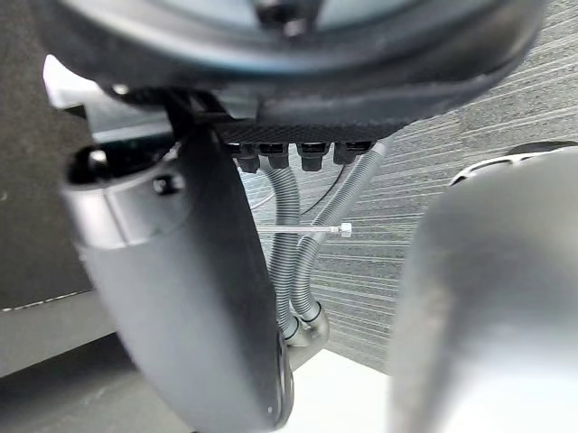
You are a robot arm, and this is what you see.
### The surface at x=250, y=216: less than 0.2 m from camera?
yep

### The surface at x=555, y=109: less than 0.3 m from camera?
nope

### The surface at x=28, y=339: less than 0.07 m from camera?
nope

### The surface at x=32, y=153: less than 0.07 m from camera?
nope

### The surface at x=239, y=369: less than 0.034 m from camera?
nope

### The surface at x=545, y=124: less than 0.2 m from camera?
nope

